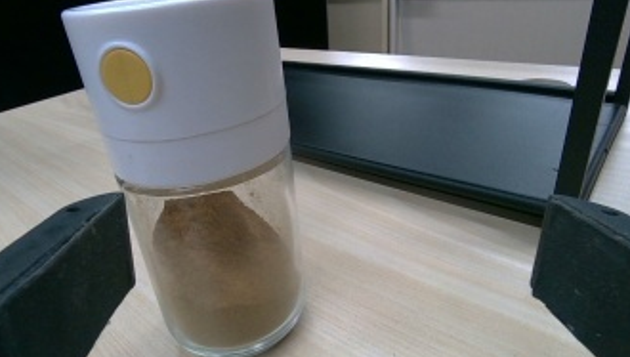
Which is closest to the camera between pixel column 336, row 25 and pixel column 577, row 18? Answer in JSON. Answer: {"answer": "pixel column 577, row 18"}
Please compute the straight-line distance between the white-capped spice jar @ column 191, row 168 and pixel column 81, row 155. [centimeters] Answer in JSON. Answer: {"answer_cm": 31.4}
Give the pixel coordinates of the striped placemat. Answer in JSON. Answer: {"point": null}
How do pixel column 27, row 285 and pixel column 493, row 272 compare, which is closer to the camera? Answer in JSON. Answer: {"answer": "pixel column 27, row 285"}
